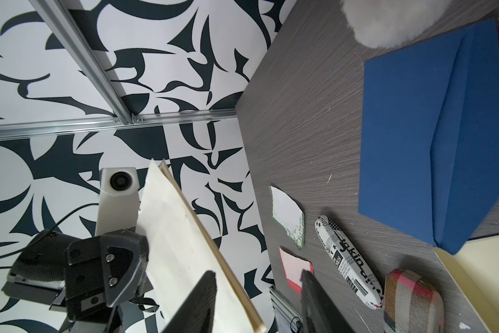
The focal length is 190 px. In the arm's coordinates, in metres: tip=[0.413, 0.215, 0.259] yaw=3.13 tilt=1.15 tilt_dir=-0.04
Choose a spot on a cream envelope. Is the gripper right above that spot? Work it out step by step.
Cream envelope: at (176, 235)
Where the gripper would land: (487, 185)
Offset right in the picture ~ -0.063 m
Offset up in the picture ~ -0.011 m
Picture right, in the arm's axes = (cos(yaw), sin(yaw)) = (cos(3.13), sin(3.13)) = (-1.000, 0.012)
Picture up, in the arm's axes = (-sin(yaw), cos(yaw)) = (-0.012, -1.000)
Move = offset right * picture right + offset up * picture up = -0.063 * (-1.000, 0.012) + (-0.011) * (-0.012, -1.000) = (0.063, 0.010) m
New position = tip + move = (0.413, 0.215) + (0.063, 0.010) = (0.476, 0.225) m
Distance to move = sqrt(0.063**2 + 0.010**2) = 0.064 m
Lined up (within 0.02 m)? 0.064 >= 0.02, so no
